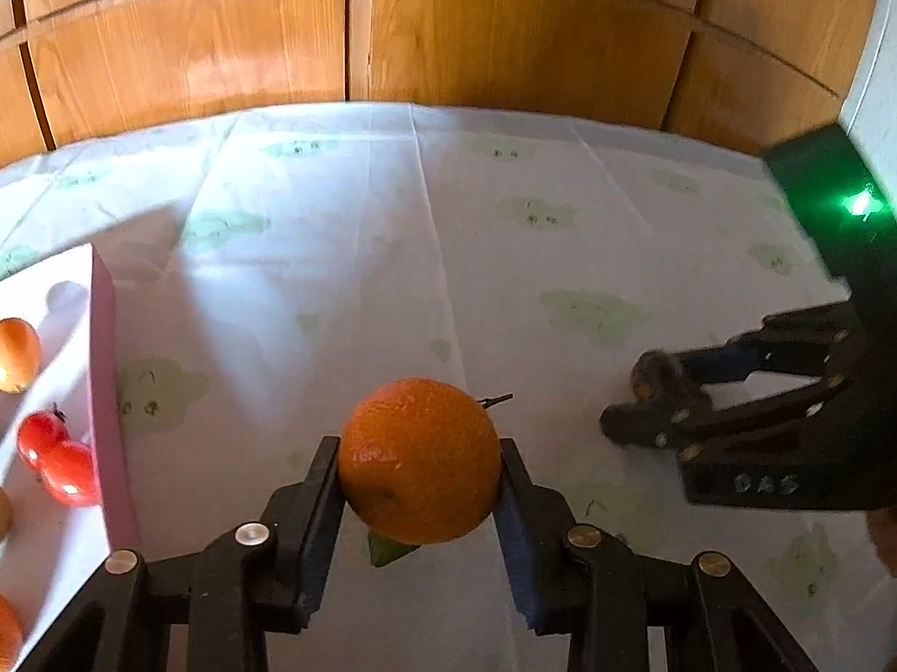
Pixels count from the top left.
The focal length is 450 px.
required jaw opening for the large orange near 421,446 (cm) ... 3.7
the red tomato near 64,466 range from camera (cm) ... 12.3
